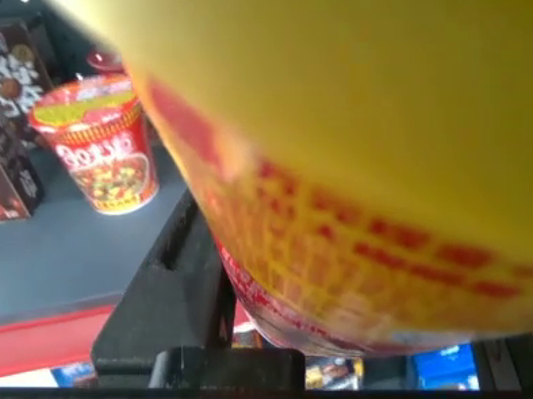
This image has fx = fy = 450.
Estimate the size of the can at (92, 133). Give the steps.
Actual size ≈ 12.4 cm
Edge pixels: (73, 83), (123, 213)
Apparent size = √((123 - 73)² + (213 - 83)²) = 139 px
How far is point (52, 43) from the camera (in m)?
0.49
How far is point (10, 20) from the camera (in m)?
0.43
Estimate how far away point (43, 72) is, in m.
0.46
